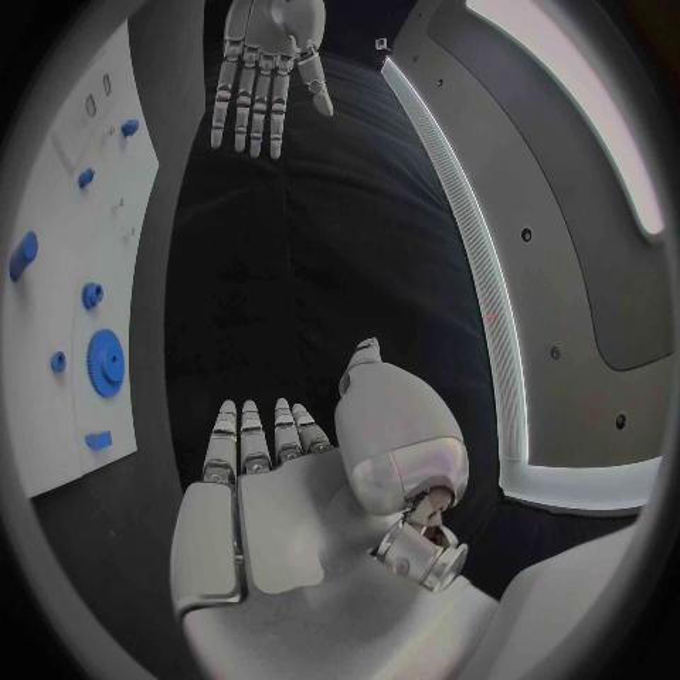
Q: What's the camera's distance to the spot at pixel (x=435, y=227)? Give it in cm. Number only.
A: 62.9
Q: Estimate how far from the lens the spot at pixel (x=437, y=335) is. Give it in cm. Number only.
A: 56.6
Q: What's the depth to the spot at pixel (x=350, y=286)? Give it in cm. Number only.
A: 50.3
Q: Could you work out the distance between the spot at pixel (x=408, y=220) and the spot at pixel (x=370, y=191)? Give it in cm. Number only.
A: 15.0
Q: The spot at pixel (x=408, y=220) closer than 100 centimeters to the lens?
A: Yes
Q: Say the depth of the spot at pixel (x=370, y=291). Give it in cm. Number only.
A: 51.3
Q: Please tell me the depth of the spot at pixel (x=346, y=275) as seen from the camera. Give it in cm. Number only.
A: 50.7
